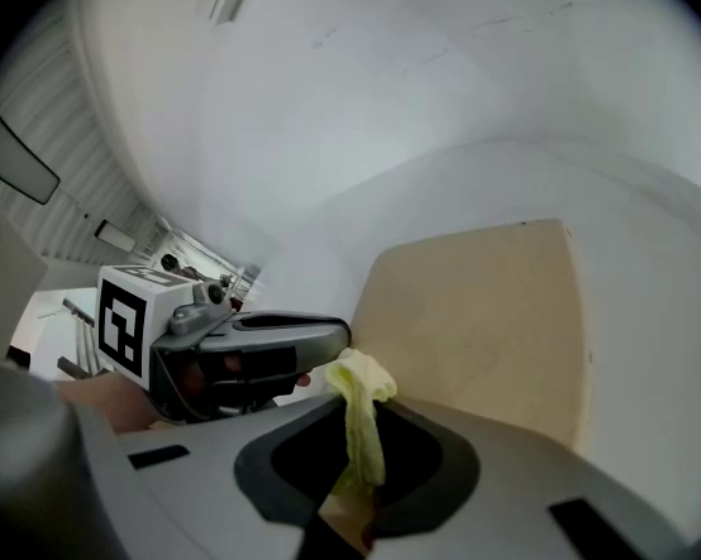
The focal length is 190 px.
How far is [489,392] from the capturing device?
6.9cm

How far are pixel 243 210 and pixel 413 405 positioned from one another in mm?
1203

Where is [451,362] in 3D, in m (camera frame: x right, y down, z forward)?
(0.055, 0.044, 0.090)

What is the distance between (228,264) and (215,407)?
330.0 cm

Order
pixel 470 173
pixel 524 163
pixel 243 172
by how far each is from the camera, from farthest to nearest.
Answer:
pixel 243 172, pixel 470 173, pixel 524 163

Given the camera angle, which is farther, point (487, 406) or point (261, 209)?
point (261, 209)

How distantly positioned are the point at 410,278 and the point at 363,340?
0.060 meters

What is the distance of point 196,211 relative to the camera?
1358 mm

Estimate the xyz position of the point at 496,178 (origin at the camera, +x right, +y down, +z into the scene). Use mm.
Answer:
(183, -135, 194)

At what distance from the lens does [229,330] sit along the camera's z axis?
126 millimetres

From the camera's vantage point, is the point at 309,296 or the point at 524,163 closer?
the point at 524,163

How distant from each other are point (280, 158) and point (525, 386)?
73.6 cm

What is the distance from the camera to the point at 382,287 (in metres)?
0.158

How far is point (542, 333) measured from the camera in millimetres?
65

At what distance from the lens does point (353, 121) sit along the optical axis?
0.372 metres

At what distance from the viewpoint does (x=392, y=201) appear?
0.332 metres

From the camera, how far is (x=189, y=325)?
10.9cm

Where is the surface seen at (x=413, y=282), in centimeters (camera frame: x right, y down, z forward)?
(4.7, 0.2, 13.9)

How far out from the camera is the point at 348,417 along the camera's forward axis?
8.3 cm

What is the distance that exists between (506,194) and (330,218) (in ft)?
1.366

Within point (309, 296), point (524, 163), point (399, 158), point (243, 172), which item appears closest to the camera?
point (524, 163)

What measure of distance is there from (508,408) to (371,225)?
318 mm

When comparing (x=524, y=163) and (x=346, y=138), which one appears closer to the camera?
(x=524, y=163)
